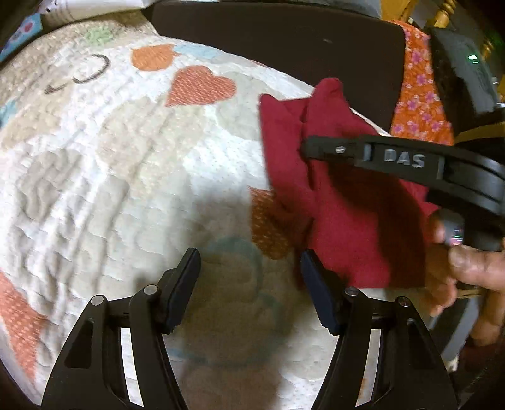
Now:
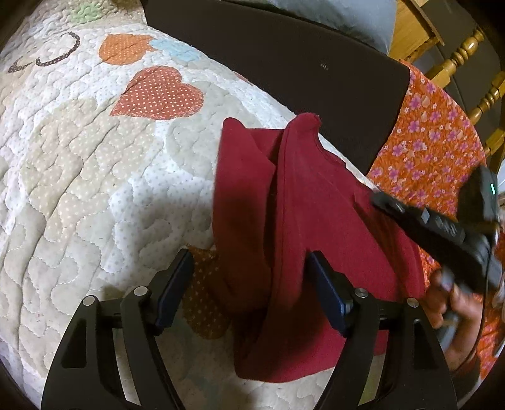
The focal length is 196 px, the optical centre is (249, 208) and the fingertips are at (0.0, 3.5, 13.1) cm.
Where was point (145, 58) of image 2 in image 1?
[176, 62]
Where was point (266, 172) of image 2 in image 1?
[300, 130]
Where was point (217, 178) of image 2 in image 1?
[263, 138]
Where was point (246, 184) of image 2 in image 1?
[287, 140]
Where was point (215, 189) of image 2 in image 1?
[263, 147]
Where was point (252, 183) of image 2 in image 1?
[292, 139]
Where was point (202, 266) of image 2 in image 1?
[262, 201]
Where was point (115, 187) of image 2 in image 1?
[185, 153]
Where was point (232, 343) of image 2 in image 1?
[292, 266]
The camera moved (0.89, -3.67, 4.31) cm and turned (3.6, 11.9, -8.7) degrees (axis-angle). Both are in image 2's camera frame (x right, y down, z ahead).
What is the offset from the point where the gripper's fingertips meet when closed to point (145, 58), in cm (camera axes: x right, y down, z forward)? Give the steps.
In image 1: (176, 62)
Lens distortion: too large to triangulate
Estimated depth ≈ 16.5 cm
Right of the camera ≈ -13.0 cm
Down from the camera ≈ -18.7 cm
From the fingertips = (right, down, depth) - fingertips = (-13.0, -18.7, 16.5) - (0.0, 3.5, 13.1) = (-13.0, -22.2, 3.4) cm
Is that point where the fingertips would close? no
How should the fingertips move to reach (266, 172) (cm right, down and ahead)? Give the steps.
In image 1: (300, 130)
Lens distortion: too large to triangulate
Estimated depth ≈ 15.6 cm
Right of the camera = (x - centre x) * depth / focal length = (266 - 249) * 15.6 / 196 = 1.4 cm
Down from the camera = (y - centre y) * depth / focal length = (172 - 208) * 15.6 / 196 = -2.9 cm
From the fingertips = (right, down, depth) - fingertips = (1.4, -2.9, 15.6) - (0.0, 3.5, 13.1) = (1.4, -6.4, 2.5) cm
Is that point where the fingertips would close? no
